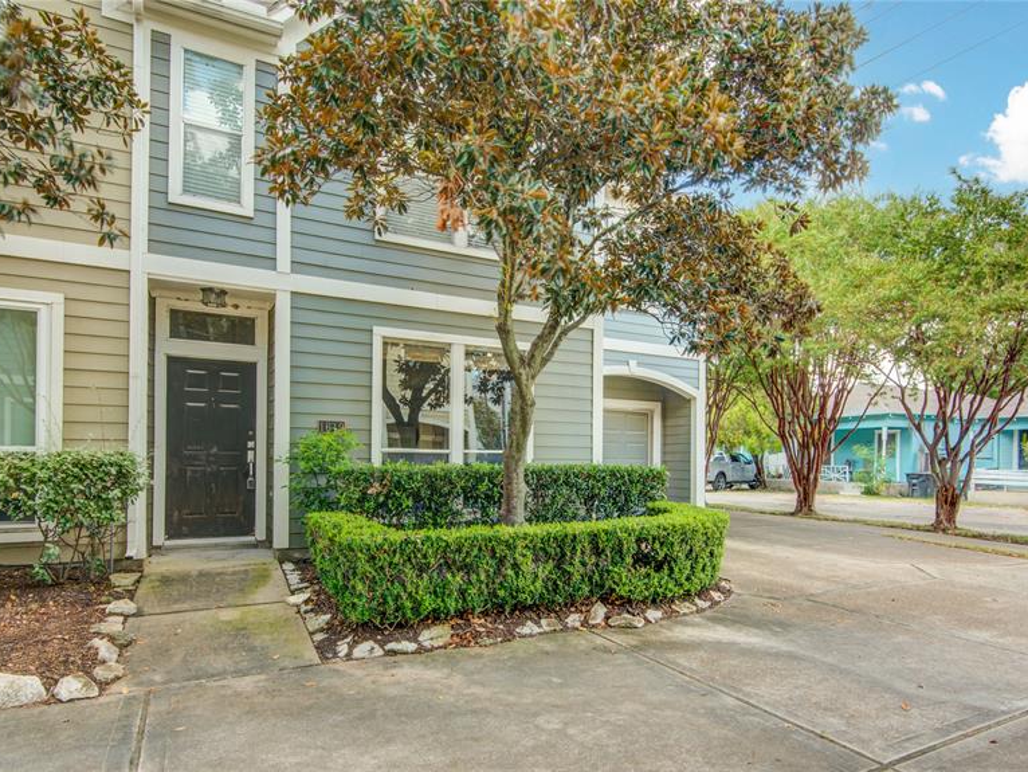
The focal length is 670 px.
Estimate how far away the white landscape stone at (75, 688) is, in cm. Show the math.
Edges: (51, 694), (98, 686)
True size ≈ 26.0 cm
Apparent size = √((98 − 51)² + (694 − 686)²) = 48 px
Distance = focal length × true size / apparent size = 670 × 26.0 / 48 = 362.9 cm
